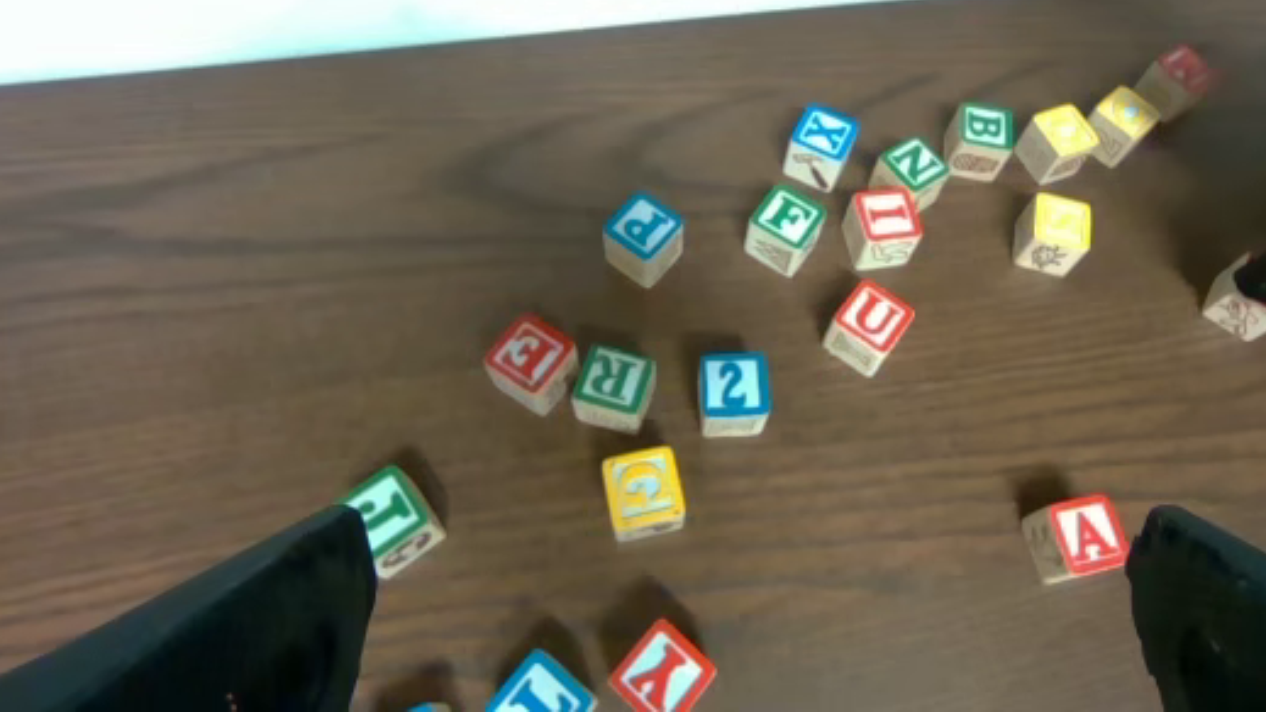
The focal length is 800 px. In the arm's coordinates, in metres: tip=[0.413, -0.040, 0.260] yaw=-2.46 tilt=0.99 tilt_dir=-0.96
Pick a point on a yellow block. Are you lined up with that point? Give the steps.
Yellow block: pixel (1062, 225)
Going straight down, the gripper lands at: (670, 675)
Error right in the image ≈ 0.191 m
Error up in the image ≈ 0.212 m
Image right, in the arm's axes = (cos(yaw), sin(yaw)) = (cos(-2.46), sin(-2.46)) = (-0.777, -0.630)
Image up, in the arm's axes = (-sin(yaw), cos(yaw)) = (0.630, -0.777)
Move = error right × image right + error up × image up = 0.191 × (-0.777, -0.630) + 0.212 × (0.630, -0.777) = (-0.015, -0.285) m
Goal = tip + move = (0.413, -0.040) + (-0.015, -0.285) = (0.398, -0.325) m
Distance to move = √((-0.015)² + (-0.285)²) = 0.285 m
Lined up (within 0.02 m)? 0.285 ≥ 0.02, so no
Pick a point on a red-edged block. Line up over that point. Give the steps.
Red-edged block: pixel (530, 359)
Going straight down, the gripper lands at: (670, 675)
Error right in the image ≈ -0.069 m
Error up in the image ≈ 0.124 m
Image right, in the arm's axes = (cos(yaw), sin(yaw)) = (cos(-2.46), sin(-2.46)) = (-0.777, -0.630)
Image up, in the arm's axes = (-sin(yaw), cos(yaw)) = (0.630, -0.777)
Move = error right × image right + error up × image up = -0.069 × (-0.777, -0.630) + 0.124 × (0.630, -0.777) = (0.132, -0.053) m
Goal = tip + move = (0.413, -0.040) + (0.132, -0.053) = (0.545, -0.093) m
Distance to move = √(0.132² + (-0.053)²) = 0.142 m
Lined up before the move (within 0.02 m)? 0.142 ≥ 0.02, so no
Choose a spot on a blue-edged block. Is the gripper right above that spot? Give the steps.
Blue-edged block: pixel (547, 676)
Going straight down, the gripper lands at: (670, 675)
Error right in the image ≈ -0.046 m
Error up in the image ≈ -0.001 m
Image right, in the arm's axes = (cos(yaw), sin(yaw)) = (cos(-2.46), sin(-2.46)) = (-0.777, -0.630)
Image up, in the arm's axes = (-sin(yaw), cos(yaw)) = (0.630, -0.777)
Move = error right × image right + error up × image up = -0.046 × (-0.777, -0.630) + (-0.001) × (0.630, -0.777) = (0.035, 0.030) m
Goal = tip + move = (0.413, -0.040) + (0.035, 0.030) = (0.448, -0.010) m
Distance to move = √(0.035² + 0.030²) = 0.046 m
Lined up (within 0.02 m)? 0.046 ≥ 0.02, so no
